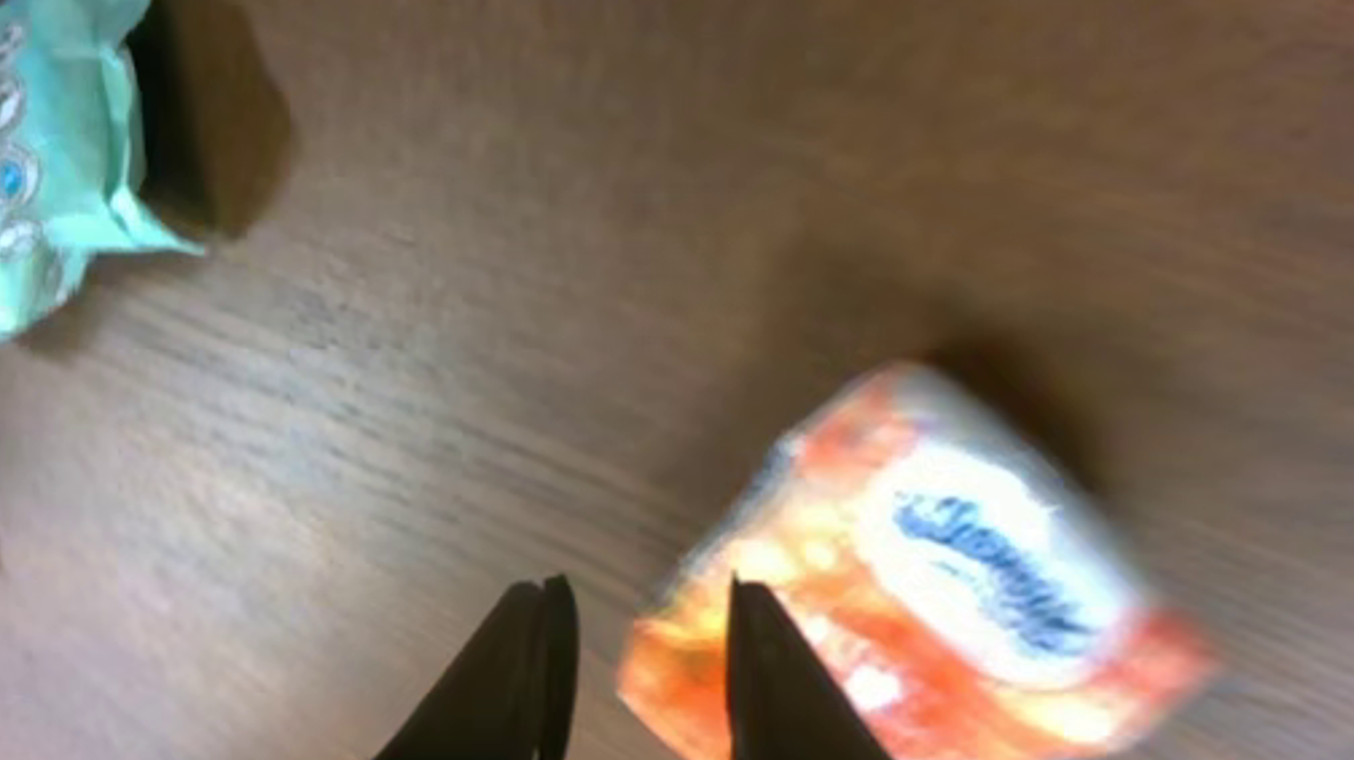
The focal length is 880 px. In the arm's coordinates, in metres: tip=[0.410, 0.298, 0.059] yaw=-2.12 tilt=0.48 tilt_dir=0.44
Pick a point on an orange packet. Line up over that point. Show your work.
Orange packet: pixel (1006, 651)
Spot straight below the gripper: (736, 501)
Gap right in the picture ~ 0.039 m
Gap up in the picture ~ -0.015 m
Picture right, in the arm's axes = (cos(yaw), sin(yaw)) = (cos(-2.12), sin(-2.12)) = (-0.522, -0.853)
Picture up, in the arm's axes = (-sin(yaw), cos(yaw)) = (0.853, -0.522)
Move = gap right * picture right + gap up * picture up = 0.039 * (-0.522, -0.853) + (-0.015) * (0.853, -0.522) = (-0.033, -0.025) m
Target = tip + move = (0.410, 0.298) + (-0.033, -0.025) = (0.377, 0.273) m
Length of the move = sqrt((-0.033)**2 + (-0.025)**2) = 0.041 m
Lined up to begin with (within 0.02 m)? 0.041 >= 0.02, so no
